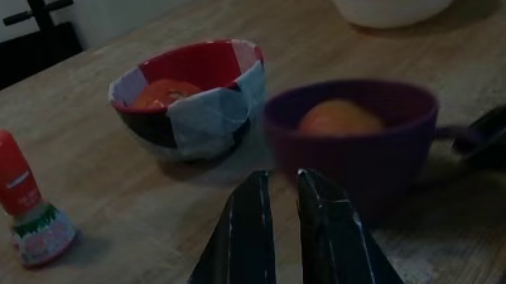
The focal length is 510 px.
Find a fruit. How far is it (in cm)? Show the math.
Position in the image: (336, 118)
Opposite edges: (303, 118), (379, 118)
Span in the image = 379 - 303 = 76 px
True span ≈ 4.7 cm
Distance = focal length × true span / span in the image = 510 × 4.7 / 76 = 31.5 cm
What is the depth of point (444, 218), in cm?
29.3
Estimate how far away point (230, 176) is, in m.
0.387
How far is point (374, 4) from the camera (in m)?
0.535
